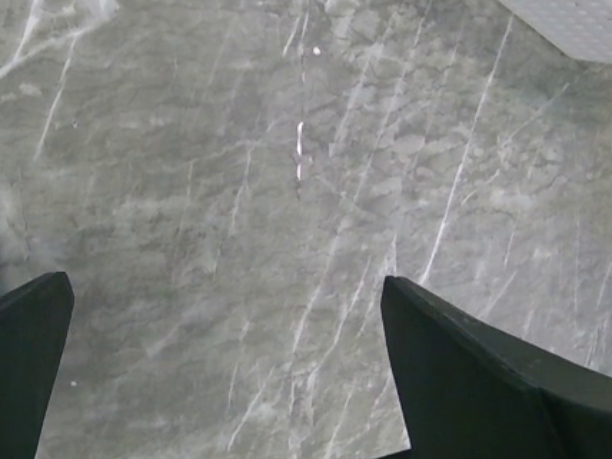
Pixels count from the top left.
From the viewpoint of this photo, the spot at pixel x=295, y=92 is 31cm away.
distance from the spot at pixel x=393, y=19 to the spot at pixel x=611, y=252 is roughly 31cm
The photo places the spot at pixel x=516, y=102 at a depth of 43cm.
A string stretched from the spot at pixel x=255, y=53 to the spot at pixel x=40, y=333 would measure 21cm.
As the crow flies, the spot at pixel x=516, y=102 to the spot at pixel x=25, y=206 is 35cm.
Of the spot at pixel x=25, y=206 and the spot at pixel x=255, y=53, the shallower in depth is the spot at pixel x=25, y=206.
